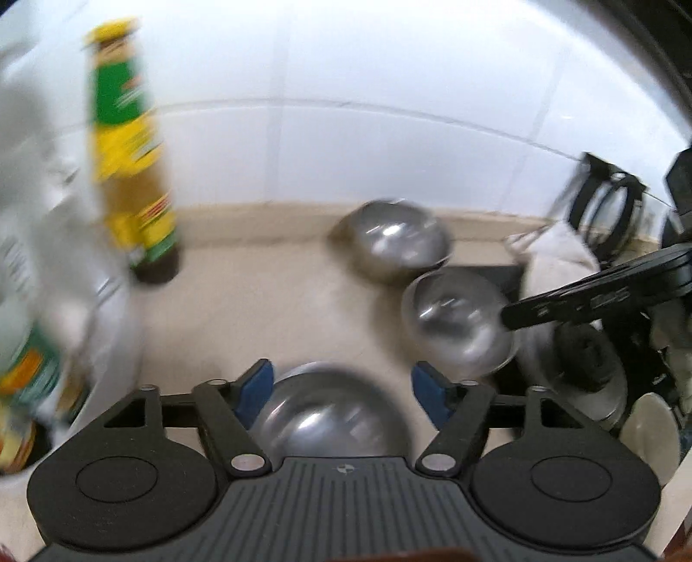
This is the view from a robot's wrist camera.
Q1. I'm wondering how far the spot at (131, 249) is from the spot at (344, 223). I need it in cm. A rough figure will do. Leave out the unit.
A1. 24

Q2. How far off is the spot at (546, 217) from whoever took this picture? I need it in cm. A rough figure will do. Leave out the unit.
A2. 46

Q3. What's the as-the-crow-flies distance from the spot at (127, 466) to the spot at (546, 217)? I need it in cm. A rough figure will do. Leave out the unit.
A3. 59

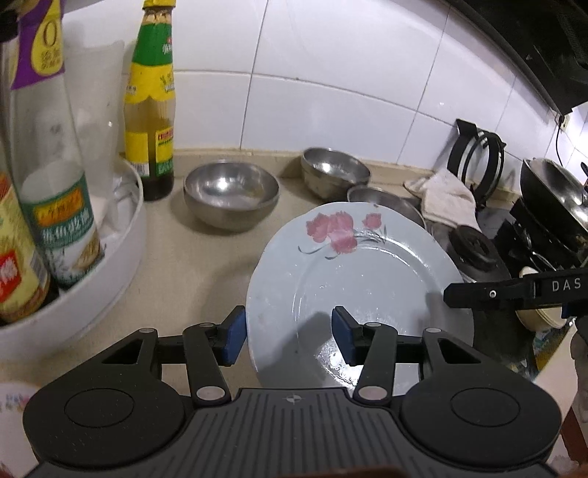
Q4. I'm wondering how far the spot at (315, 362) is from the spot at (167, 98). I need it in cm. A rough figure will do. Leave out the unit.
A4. 31

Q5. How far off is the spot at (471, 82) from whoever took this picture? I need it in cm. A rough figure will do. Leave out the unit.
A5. 42

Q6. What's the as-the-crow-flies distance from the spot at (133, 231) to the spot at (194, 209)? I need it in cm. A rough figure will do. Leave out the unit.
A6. 8

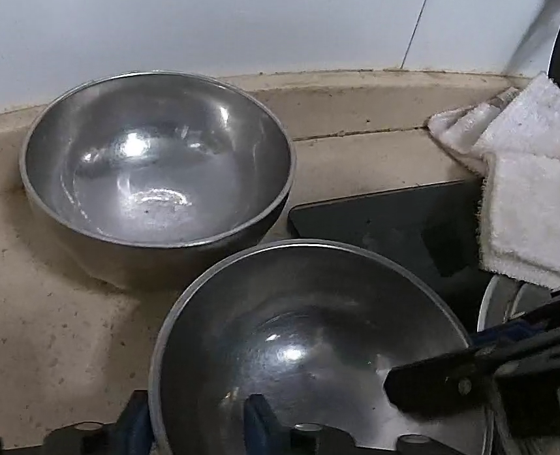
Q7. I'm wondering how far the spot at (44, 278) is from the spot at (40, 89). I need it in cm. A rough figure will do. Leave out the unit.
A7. 10

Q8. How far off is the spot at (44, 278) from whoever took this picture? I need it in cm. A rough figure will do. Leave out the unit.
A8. 20

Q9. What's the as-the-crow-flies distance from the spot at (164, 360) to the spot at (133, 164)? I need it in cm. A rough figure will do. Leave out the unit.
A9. 11

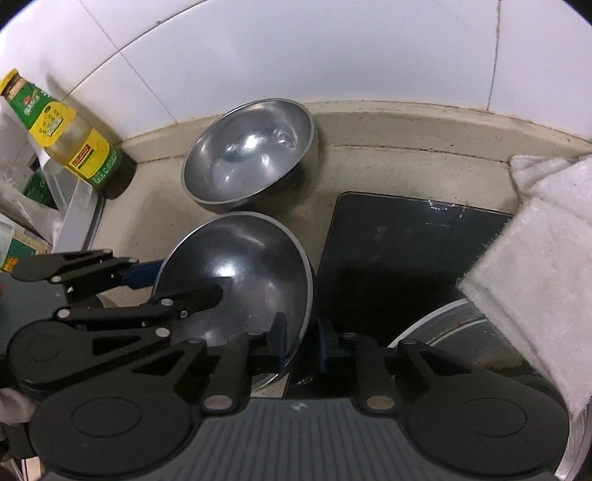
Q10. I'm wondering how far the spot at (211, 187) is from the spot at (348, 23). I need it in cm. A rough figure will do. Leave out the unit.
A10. 17

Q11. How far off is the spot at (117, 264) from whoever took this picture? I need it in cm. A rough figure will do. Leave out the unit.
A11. 16

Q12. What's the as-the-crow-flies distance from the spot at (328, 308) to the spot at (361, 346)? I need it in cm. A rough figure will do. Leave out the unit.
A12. 10

